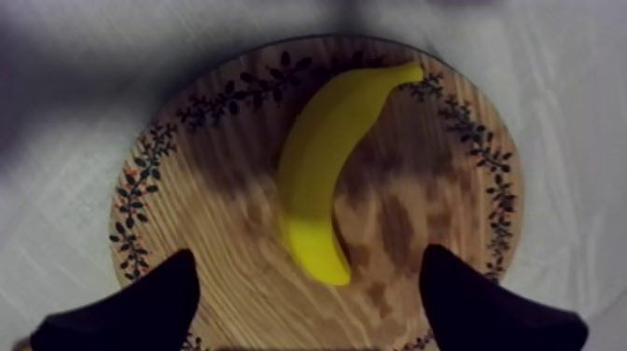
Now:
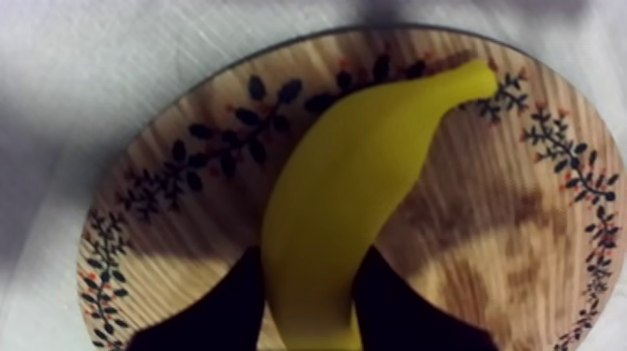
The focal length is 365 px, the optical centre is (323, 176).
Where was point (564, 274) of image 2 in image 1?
[471, 225]
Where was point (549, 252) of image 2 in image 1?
[458, 203]
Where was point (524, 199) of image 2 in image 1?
[439, 157]
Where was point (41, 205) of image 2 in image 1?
[103, 117]
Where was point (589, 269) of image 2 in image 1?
[492, 226]
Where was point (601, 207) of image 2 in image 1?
[498, 175]
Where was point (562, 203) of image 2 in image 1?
[467, 166]
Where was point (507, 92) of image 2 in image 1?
[429, 84]
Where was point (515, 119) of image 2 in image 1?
[434, 101]
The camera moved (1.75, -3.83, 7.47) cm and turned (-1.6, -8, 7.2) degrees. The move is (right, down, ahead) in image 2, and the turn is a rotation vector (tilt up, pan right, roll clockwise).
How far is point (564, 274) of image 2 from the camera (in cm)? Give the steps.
Match in image 1: (471, 225)
Lens distortion: too large to triangulate
Depth: about 15.5 cm
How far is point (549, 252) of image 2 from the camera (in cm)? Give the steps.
Match in image 1: (458, 203)
Lens distortion: too large to triangulate
Depth: about 14.8 cm
